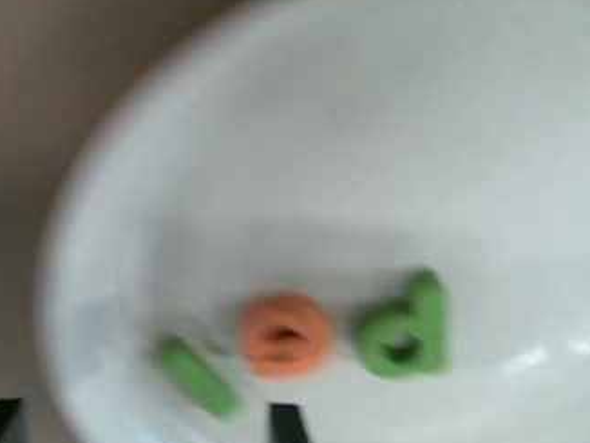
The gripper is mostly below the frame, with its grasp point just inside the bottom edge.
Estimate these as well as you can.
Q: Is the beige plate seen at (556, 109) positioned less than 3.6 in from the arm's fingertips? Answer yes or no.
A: No
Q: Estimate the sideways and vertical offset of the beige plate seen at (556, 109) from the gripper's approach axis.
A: Right by 3.7 in / up by 3.0 in
